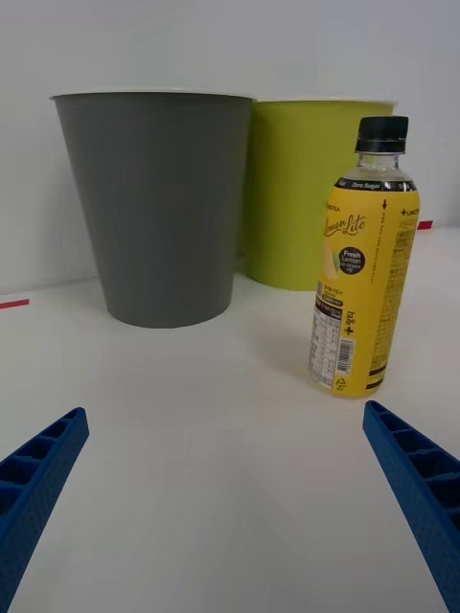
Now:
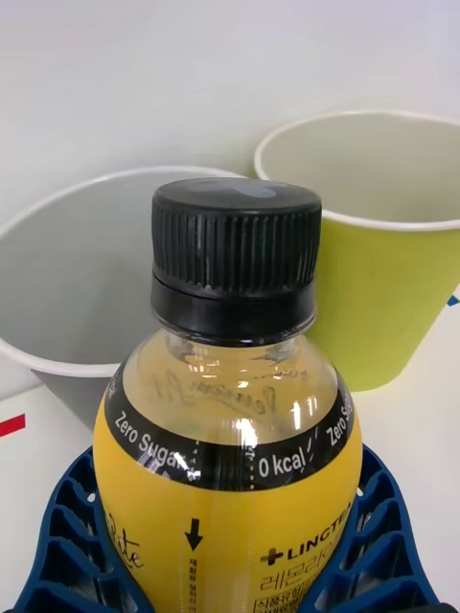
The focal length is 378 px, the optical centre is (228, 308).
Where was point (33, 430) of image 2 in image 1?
[35, 305]
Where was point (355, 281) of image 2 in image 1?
[298, 153]
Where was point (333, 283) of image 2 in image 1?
[285, 160]
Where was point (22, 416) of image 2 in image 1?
[26, 300]
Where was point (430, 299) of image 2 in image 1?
hidden
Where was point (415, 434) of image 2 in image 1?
hidden
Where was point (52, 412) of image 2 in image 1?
[53, 298]
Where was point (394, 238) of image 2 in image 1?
[318, 108]
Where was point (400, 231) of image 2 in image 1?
[321, 101]
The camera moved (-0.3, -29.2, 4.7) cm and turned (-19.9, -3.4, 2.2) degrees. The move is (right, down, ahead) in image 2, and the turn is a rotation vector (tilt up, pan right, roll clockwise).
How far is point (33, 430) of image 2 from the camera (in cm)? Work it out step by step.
Match in image 1: (35, 305)
Lens distortion: small
With the camera's turn undone = (35, 305) rotated by (19.9, 3.4, -2.2) degrees = (49, 177)
Parallax in y = 177 - 430 = -253 px
Pixels from centre = 177 - 308 = -131 px
Depth = (focal length * move down - pixels from centre * move ahead) / parallax = (378 * (-29.2) - (-131) * 4.7) / (-253) = (-11037.6 - (-615.7)) / (-253) = -10421.9 / (-253) = 41.2 cm
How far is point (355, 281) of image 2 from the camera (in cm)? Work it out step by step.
Match in image 1: (298, 153)
Lens distortion: small
With the camera's turn undone = (298, 153) rotated by (19.9, 3.4, -2.2) degrees = (332, -43)
Parallax in y = -43 - 281 = -324 px
Pixels from centre = -43 - 308 = -351 px
Depth = (focal length * move down - pixels from centre * move ahead) / parallax = (378 * (-29.2) - (-351) * 4.7) / (-324) = (-11037.6 - (-1649.7)) / (-324) = -9387.9 / (-324) = 29.0 cm
